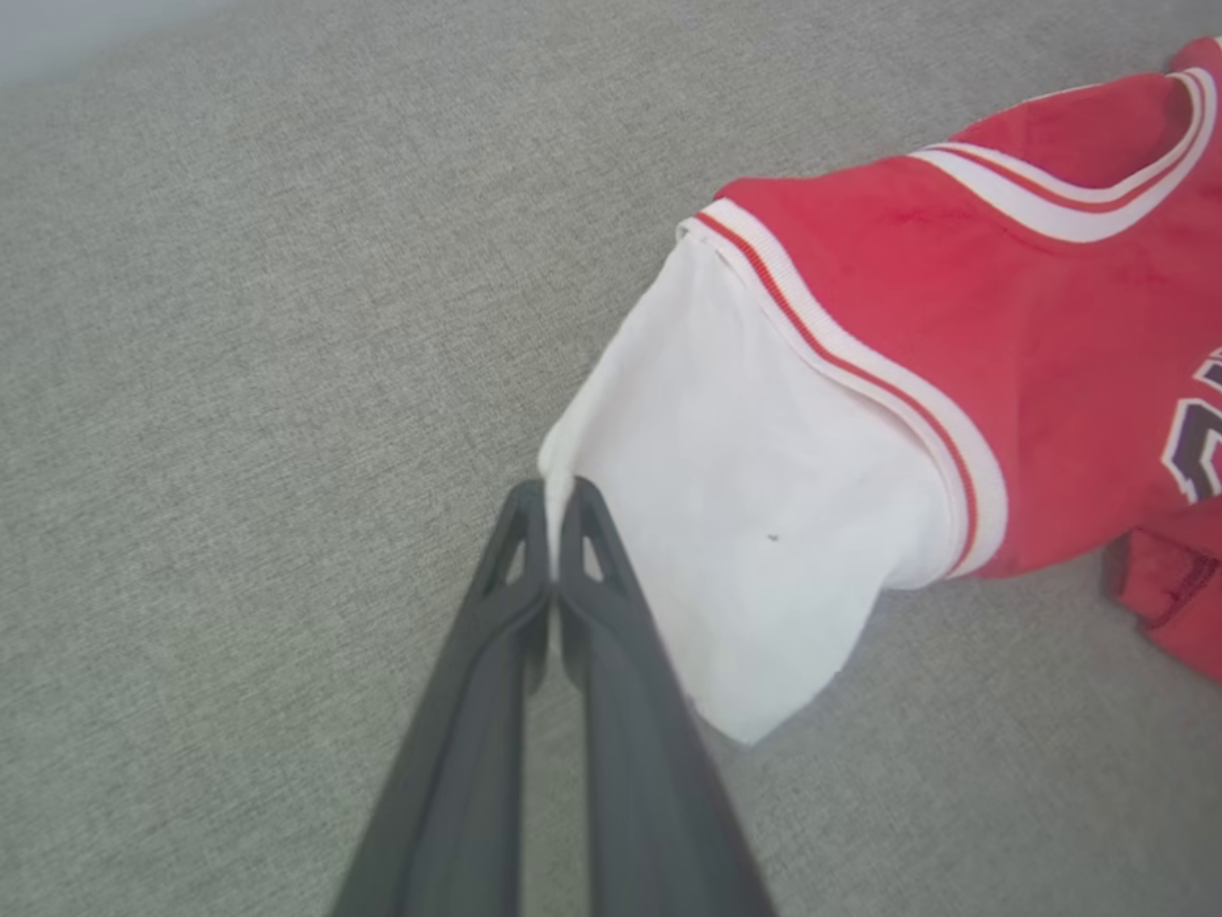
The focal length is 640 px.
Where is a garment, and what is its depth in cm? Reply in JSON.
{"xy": [1028, 280], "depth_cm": 19.1}
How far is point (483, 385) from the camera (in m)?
0.19
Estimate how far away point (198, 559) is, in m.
0.17
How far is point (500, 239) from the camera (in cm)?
21.3
